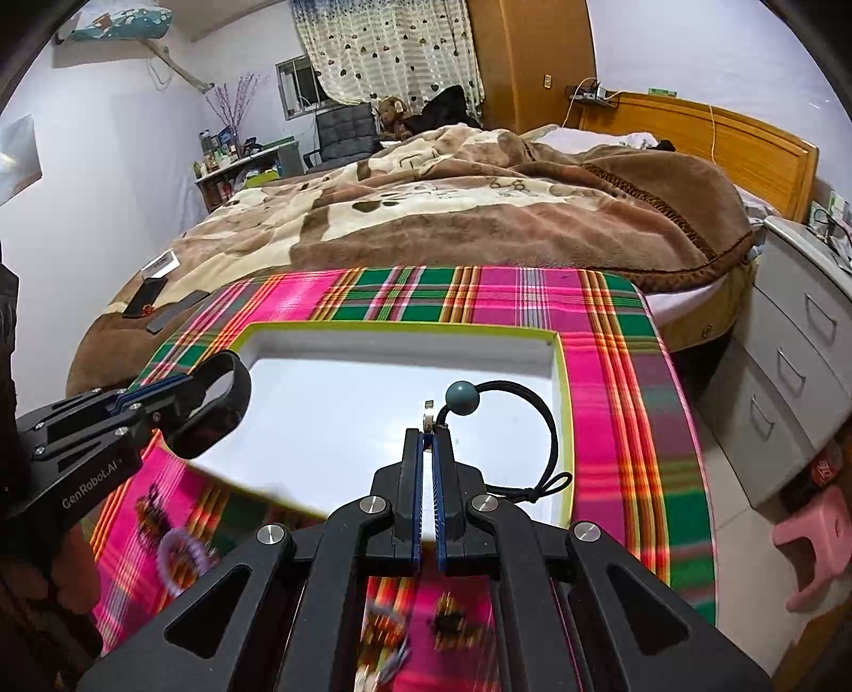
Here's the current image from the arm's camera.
Could you tell me whether the teal bead would fit into a gap 30 mm wide?
Answer:
yes
Of the brown blanket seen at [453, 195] and the pink-and-green plaid cloth, which is a longer way from the camera?
Answer:
the brown blanket
Measure the brown blanket seen at [453, 195] to the teal bead seen at [463, 397], straight line. Measure in millimetres. A rough figure will do.
Answer:
759 mm
